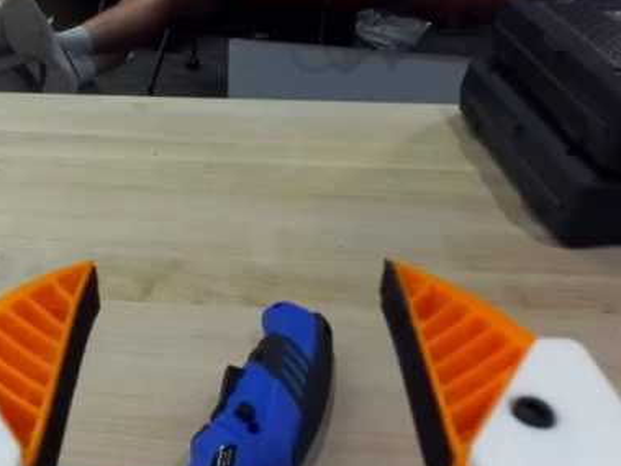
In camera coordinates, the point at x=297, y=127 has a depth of 0.609 m.
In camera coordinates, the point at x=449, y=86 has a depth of 1.473 m.
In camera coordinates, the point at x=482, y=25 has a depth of 1.435 m.
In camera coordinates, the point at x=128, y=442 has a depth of 0.311 m.
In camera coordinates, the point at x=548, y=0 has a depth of 0.561 m.
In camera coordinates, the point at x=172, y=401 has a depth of 0.336 m.
